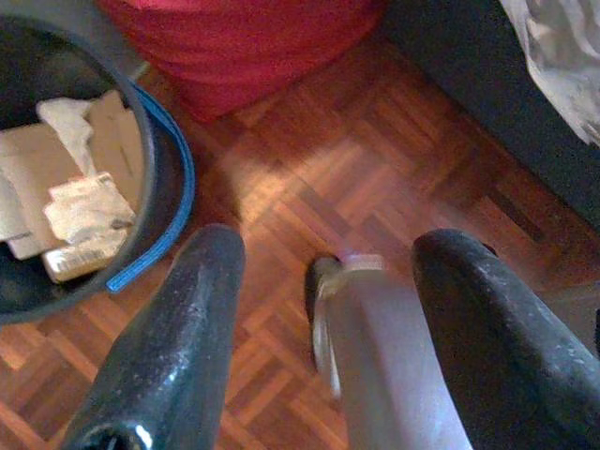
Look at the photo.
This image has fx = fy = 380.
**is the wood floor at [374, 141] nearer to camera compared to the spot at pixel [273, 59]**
no

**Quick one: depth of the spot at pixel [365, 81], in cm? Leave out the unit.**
65

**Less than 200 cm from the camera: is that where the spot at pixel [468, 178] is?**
yes

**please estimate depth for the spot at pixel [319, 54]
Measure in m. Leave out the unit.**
0.57

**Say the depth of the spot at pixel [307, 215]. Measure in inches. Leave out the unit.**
25

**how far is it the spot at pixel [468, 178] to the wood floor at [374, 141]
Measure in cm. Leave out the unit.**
17

